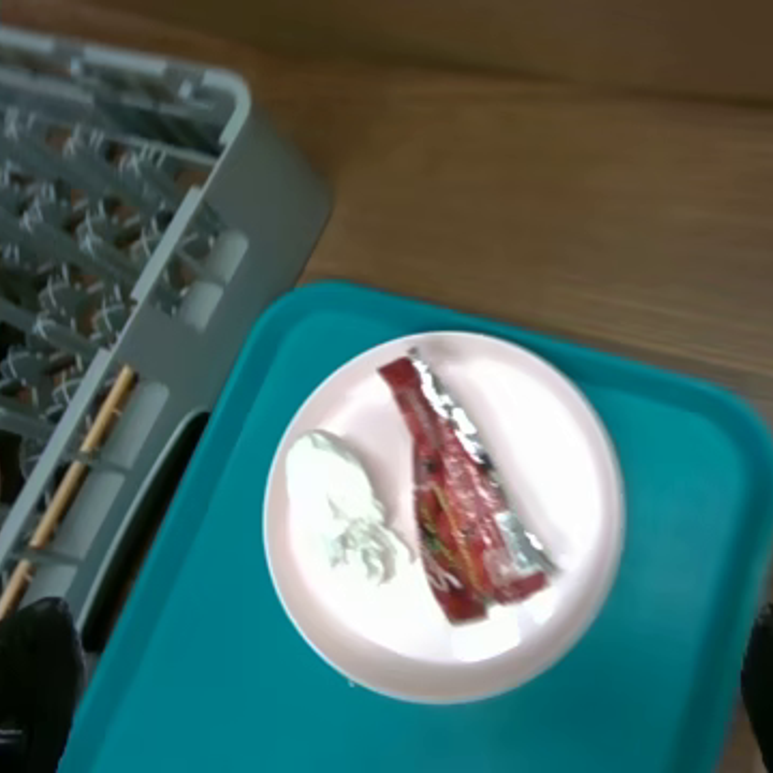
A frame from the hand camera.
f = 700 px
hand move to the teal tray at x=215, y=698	left by 10.6 centimetres; down by 24.2 centimetres; forward by 20.0 centimetres
